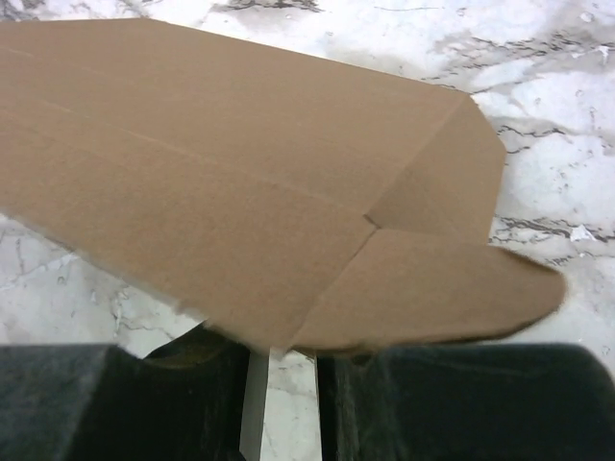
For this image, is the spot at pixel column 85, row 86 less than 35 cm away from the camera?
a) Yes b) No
a)
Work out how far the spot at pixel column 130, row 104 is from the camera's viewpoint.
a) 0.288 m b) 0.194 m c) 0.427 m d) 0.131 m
d)
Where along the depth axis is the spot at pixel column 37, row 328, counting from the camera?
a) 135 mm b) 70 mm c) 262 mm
c)
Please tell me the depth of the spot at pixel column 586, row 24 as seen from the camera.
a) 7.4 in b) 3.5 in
a)
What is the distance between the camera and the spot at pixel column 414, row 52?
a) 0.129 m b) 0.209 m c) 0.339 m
b)
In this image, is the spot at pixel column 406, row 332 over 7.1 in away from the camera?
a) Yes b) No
b)
